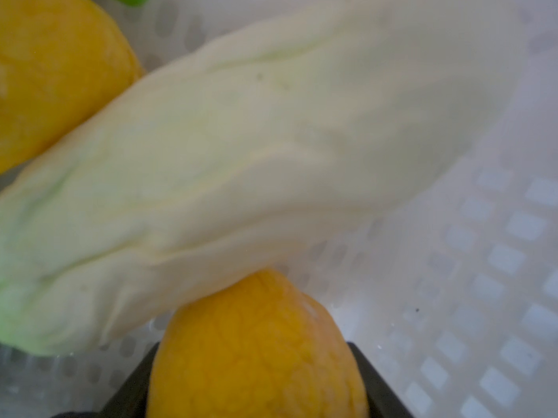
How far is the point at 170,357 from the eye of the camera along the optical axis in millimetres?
65

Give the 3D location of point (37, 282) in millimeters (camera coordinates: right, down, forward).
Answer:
(-48, 14, 48)

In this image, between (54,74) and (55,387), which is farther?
(55,387)

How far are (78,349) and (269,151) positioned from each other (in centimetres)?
6.0

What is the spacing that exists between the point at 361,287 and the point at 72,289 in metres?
0.106

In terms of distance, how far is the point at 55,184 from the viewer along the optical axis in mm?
47

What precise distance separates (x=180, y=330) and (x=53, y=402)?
95 mm

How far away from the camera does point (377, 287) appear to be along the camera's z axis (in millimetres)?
122

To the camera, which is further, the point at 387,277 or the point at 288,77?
the point at 387,277

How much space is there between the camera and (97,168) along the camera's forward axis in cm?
4.6

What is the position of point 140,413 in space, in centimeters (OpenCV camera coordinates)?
(-4.0, 5.4, 7.1)

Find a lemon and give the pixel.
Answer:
(258,340)

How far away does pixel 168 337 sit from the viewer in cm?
7.0

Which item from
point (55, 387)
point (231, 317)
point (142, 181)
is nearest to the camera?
point (142, 181)

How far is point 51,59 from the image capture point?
0.046 m

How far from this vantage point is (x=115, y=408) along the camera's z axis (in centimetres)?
6.8

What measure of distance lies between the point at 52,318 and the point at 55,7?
0.058 metres

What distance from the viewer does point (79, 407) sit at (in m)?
0.108
